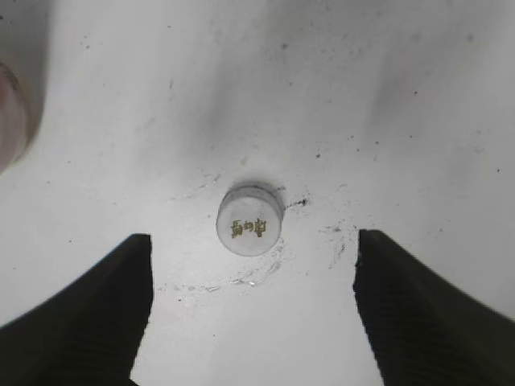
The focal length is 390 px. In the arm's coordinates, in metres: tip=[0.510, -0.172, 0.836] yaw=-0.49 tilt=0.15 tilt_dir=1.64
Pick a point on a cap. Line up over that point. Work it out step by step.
Cap: pixel (250, 222)
Going straight down, the gripper lands at: (262, 204)
Offset right in the image ≈ -0.005 m
Offset up in the image ≈ -0.008 m
Image right, in the arm's axes = (cos(yaw), sin(yaw)) = (cos(-0.49), sin(-0.49)) = (0.882, -0.471)
Image up, in the arm's axes = (-sin(yaw), cos(yaw)) = (0.471, 0.882)
Move = offset right × image right + offset up × image up = -0.005 × (0.882, -0.471) + (-0.008) × (0.471, 0.882) = (-0.008, -0.005) m
Goal = tip + move = (0.510, -0.172) + (-0.008, -0.005) = (0.502, -0.177) m
Length of the move = √((-0.008)² + (-0.005)²) = 0.009 m
Lined up before the move (within 0.02 m)? 0.009 < 0.02, so yes
